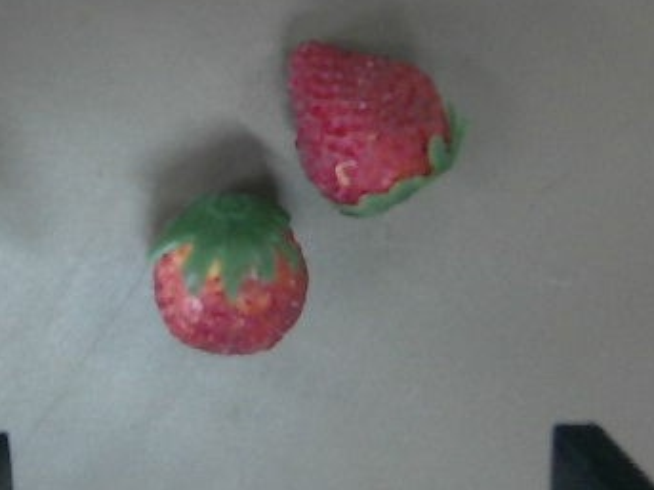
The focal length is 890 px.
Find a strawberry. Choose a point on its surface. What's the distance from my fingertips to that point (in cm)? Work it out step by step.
Where the fingertips would meet: at (275, 449), depth ≈ 16.0 cm
Strawberry: at (229, 260), depth ≈ 16.7 cm
Forward = object depth - fingertip depth = 16.7 - 16.0 = 0.7 cm
Right of the fingertips ≈ -0.8 cm
Down from the fingertips ≈ -3.3 cm
Total distance = √(forward² + right² + down²) = √(0.7² + (-0.8)² + (-3.3)²) = 3.5 cm
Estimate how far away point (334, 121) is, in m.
0.17
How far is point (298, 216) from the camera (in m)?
0.20
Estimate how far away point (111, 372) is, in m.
0.20
